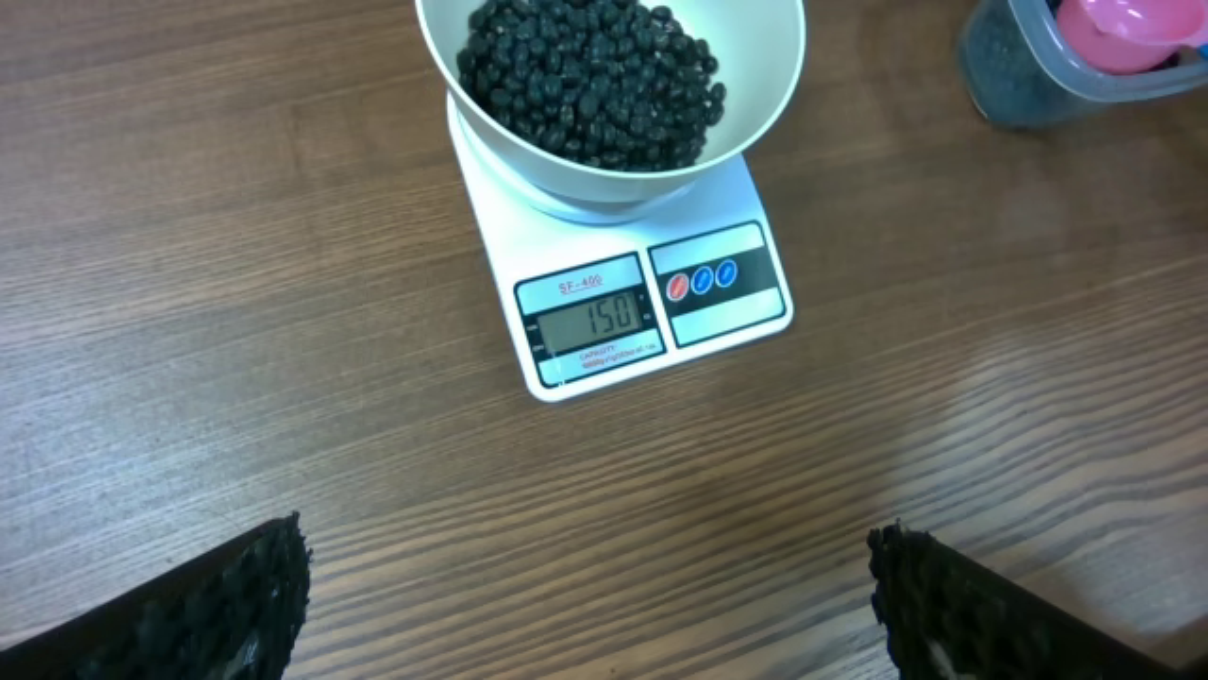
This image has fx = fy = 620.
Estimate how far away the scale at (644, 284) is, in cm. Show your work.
Physical size ~ 15.0 cm
Opposite edges: (487, 254), (749, 173)
Size in the image = sqrt((749 - 487)**2 + (254 - 173)**2) = 274 px
Distance = focal length * physical size / size in the image = 620 * 15.0 / 274 = 33.9 cm
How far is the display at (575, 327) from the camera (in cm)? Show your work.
Physical size ~ 5.1 cm
Opposite edges: (542, 337), (636, 309)
Size in the image = sqrt((636 - 542)**2 + (337 - 309)**2) = 98 px
Distance = focal length * physical size / size in the image = 620 * 5.1 / 98 = 32.3 cm
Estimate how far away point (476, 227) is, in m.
0.330
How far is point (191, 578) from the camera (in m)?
0.071
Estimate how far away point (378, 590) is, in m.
0.286
